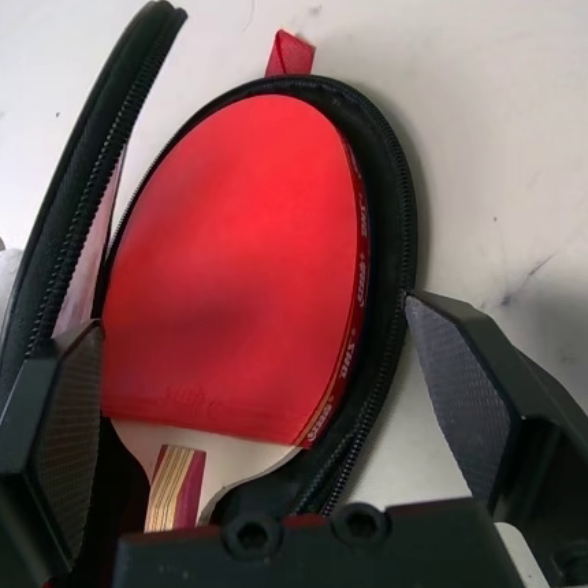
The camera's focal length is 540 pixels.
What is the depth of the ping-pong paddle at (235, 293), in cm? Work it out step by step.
Physical size ≈ 16.9 cm
Edge pixels: (232, 486), (238, 101)
Size in the image = √((238 - 232)² + (486 - 101)²) = 385 px
Depth = focal length × physical size / size in the image = 540 × 16.9 / 385 = 23.7 cm
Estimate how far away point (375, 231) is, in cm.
19.9
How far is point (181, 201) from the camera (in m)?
0.262
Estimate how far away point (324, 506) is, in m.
0.192
